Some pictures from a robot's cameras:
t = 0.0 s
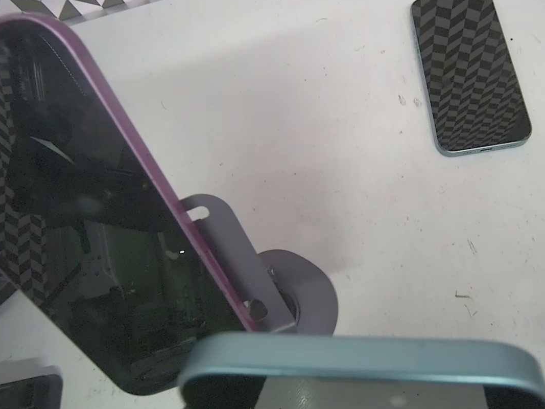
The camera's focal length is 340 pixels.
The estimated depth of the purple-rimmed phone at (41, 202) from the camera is 13.9 cm.
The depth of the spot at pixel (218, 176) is 29.3 cm.
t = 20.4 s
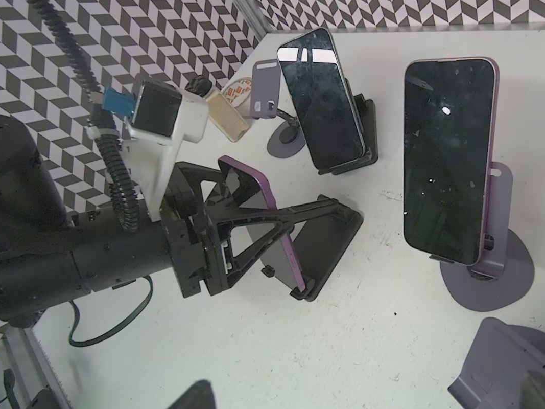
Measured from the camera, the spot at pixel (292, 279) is 37.6 cm away.
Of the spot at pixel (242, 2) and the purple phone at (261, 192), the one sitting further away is the spot at pixel (242, 2).
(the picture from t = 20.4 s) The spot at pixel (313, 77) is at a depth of 39.9 cm.
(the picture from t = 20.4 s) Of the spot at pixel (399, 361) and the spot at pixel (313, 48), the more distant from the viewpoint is the spot at pixel (313, 48).
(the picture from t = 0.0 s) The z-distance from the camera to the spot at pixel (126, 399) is 25.2 cm.
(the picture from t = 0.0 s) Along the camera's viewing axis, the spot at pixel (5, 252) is 14.8 cm out.
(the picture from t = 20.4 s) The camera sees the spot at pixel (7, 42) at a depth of 60.7 cm.
